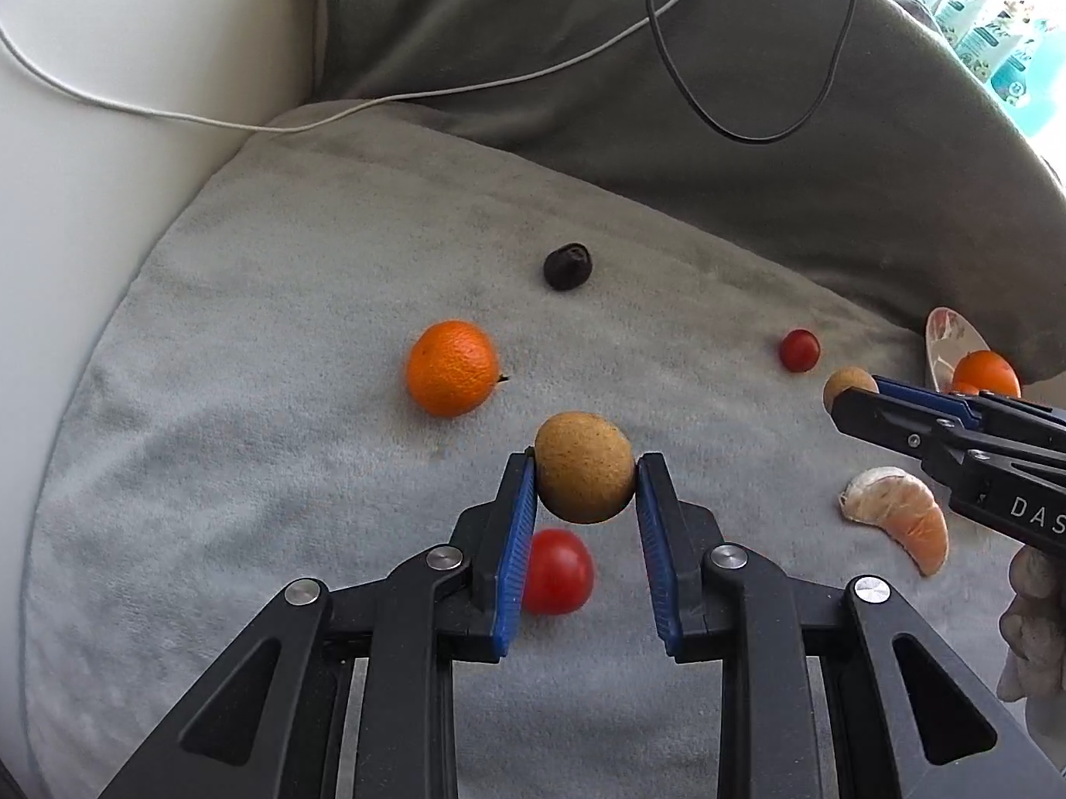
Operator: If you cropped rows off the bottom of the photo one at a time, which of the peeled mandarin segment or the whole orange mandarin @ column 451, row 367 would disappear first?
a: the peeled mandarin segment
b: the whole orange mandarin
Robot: a
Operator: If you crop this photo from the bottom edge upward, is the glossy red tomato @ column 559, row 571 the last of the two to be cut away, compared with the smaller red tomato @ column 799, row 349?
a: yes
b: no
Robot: b
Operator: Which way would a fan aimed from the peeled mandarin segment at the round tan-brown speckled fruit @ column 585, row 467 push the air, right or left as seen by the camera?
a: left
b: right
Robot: a
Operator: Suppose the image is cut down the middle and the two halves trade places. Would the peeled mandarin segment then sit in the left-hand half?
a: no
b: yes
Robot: b
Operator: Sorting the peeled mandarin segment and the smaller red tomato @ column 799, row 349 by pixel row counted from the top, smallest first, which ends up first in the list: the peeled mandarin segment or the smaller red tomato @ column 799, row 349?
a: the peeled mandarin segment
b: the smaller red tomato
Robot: b
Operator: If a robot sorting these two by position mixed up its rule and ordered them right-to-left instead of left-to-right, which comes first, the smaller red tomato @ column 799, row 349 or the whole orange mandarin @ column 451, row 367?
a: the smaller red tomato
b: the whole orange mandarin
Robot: a
